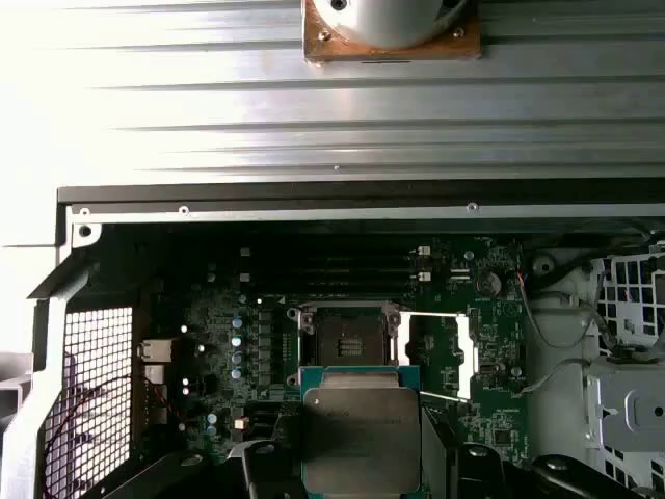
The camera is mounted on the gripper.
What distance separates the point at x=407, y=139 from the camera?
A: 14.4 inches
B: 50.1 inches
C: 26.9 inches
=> A
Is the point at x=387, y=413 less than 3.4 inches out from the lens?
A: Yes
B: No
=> B
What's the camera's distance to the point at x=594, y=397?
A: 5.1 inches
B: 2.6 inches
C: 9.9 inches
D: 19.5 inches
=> C
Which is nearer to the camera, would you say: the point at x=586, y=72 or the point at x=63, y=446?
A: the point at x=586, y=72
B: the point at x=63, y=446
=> B
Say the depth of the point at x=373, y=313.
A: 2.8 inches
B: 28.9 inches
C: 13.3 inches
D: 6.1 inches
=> C
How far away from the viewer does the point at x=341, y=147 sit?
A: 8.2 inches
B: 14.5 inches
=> B
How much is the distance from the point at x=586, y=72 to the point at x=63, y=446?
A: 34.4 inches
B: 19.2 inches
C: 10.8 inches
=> B
